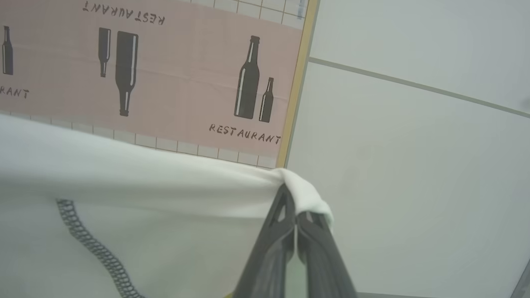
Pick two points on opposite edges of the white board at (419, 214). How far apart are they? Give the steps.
Real size ≈ 76.2 cm
Edge pixels: (400, 294), (449, 97)
Apparent size = √((449 − 400)² + (294 − 97)²) = 203 px
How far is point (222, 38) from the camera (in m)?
0.547
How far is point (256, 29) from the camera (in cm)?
54.8
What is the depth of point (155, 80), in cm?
55.8
